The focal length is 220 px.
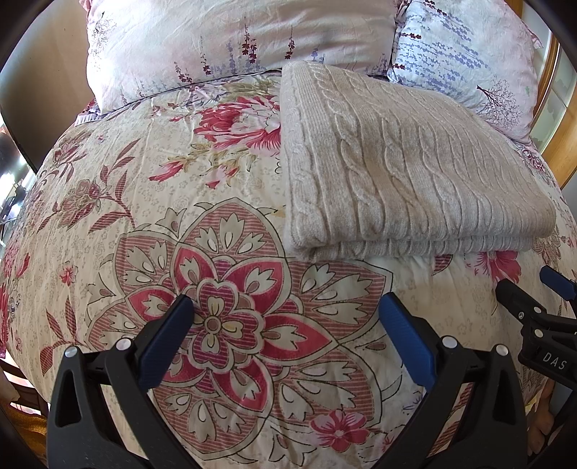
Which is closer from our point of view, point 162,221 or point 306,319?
point 306,319

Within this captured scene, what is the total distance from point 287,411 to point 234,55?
35.7 centimetres

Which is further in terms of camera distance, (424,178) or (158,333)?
(424,178)

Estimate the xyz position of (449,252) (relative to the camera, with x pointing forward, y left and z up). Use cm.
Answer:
(11.6, -10.6, -1.1)

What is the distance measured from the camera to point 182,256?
0.124 meters

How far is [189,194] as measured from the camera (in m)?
0.147

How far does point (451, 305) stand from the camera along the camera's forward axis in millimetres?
100

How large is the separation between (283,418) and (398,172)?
14.0cm

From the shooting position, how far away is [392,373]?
85mm

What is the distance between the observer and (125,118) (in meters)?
0.228

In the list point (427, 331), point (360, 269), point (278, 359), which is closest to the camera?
point (427, 331)

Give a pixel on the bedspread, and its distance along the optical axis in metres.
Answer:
(152, 202), 0.147 metres

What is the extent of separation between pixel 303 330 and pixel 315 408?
4.2 centimetres

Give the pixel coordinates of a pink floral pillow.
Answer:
(234, 47)

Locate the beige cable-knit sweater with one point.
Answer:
(404, 170)

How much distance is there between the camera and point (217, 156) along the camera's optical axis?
168 mm

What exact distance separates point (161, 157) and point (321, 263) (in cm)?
17.1

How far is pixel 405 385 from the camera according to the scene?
8.2 centimetres

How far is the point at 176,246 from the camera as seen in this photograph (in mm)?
128

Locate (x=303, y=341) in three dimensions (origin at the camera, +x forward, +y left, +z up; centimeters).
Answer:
(9.9, -0.8, -5.1)
